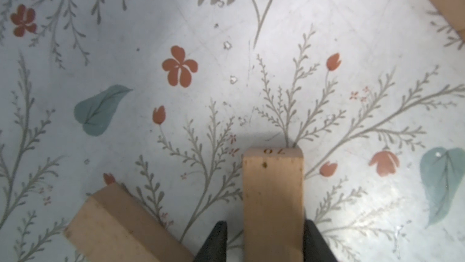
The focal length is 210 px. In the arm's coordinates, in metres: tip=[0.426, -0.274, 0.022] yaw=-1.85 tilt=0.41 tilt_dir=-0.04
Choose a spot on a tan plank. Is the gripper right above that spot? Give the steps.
Tan plank: pixel (273, 218)
Where the gripper would land: (262, 230)
Error right in the picture ≈ 0.005 m
Error up in the picture ≈ 0.012 m
Picture right, in the arm's axes = (cos(yaw), sin(yaw)) = (cos(-1.85), sin(-1.85)) = (-0.276, -0.961)
Picture up, in the arm's axes = (-sin(yaw), cos(yaw)) = (0.961, -0.276)
Move = error right × picture right + error up × picture up = 0.005 × (-0.276, -0.961) + 0.012 × (0.961, -0.276) = (0.010, -0.008) m
Goal = tip + move = (0.426, -0.274) + (0.010, -0.008) = (0.436, -0.282) m
Distance to move = √(0.010² + (-0.008)²) = 0.013 m
Lined up (within 0.02 m)? 0.013 < 0.02, so yes
